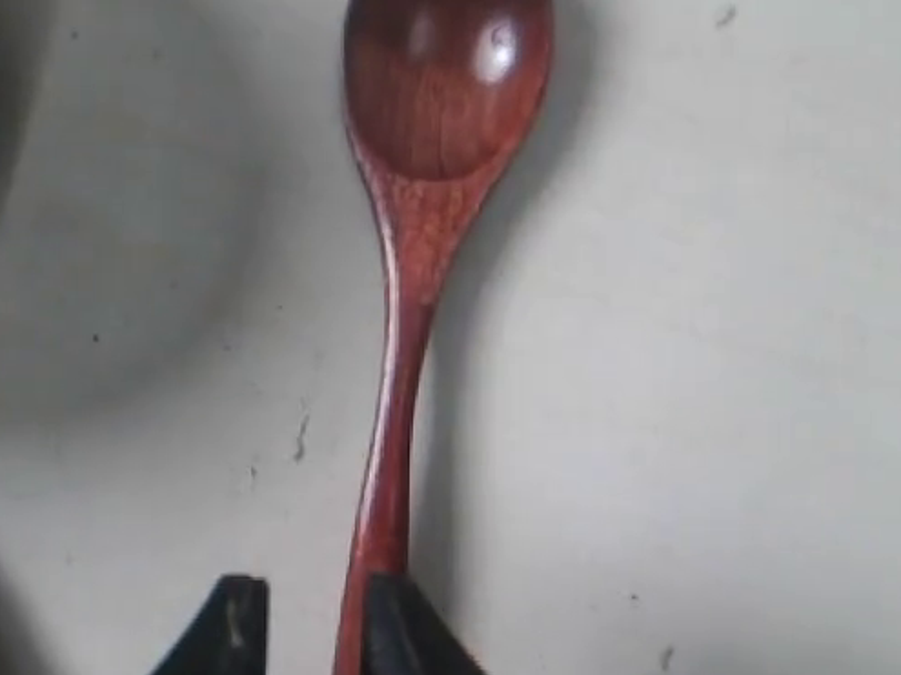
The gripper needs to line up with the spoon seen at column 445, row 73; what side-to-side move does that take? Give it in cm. right by 2.4 centimeters
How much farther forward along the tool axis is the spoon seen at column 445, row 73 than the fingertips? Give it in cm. 7.6 centimeters
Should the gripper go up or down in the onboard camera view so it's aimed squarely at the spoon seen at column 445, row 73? up
